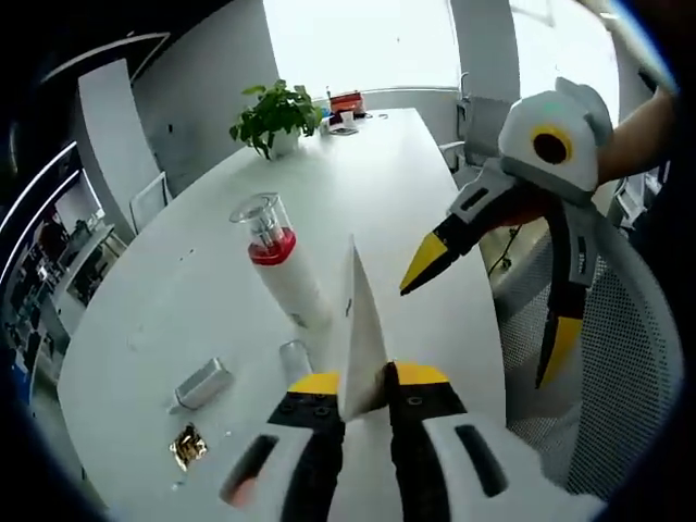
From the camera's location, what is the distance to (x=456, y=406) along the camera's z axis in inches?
2.43

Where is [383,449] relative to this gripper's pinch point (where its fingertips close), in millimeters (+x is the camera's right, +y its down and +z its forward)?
(32, 128, 37)

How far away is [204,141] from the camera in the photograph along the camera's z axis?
2202 mm

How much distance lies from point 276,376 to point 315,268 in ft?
0.569

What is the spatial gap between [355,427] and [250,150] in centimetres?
139.0

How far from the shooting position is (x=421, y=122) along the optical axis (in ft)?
3.311

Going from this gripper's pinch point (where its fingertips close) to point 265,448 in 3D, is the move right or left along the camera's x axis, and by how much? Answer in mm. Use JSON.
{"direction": "left", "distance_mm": 22}

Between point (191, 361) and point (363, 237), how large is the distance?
34.1 centimetres

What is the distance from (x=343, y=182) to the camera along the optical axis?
1.827 feet

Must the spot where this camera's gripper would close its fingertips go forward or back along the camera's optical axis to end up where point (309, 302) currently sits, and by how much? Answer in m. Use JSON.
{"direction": "forward", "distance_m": 0.108}

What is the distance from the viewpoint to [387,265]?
1.079ft

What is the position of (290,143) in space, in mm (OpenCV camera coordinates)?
(-255, -487, 839)

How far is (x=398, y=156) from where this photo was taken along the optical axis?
0.649 meters

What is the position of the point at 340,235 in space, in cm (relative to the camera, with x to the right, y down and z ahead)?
(-2.0, -4.4, 39.9)

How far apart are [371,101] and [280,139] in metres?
1.571

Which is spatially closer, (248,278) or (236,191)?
(248,278)

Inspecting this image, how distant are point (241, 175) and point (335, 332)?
31.39 inches

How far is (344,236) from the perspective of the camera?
393mm

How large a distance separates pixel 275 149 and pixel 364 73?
168.1 centimetres

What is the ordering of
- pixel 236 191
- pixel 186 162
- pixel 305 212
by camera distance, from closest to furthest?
pixel 305 212 → pixel 236 191 → pixel 186 162

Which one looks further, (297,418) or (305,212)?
(305,212)

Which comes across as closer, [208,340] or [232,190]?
[208,340]

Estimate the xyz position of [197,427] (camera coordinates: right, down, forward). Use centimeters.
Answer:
(-19.4, 20.9, 17.8)

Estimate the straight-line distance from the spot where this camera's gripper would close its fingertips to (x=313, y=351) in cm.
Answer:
14.4

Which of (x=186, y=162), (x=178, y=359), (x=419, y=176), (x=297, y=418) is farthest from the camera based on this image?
(x=186, y=162)

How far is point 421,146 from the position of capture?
698mm

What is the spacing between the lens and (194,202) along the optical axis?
71.3cm
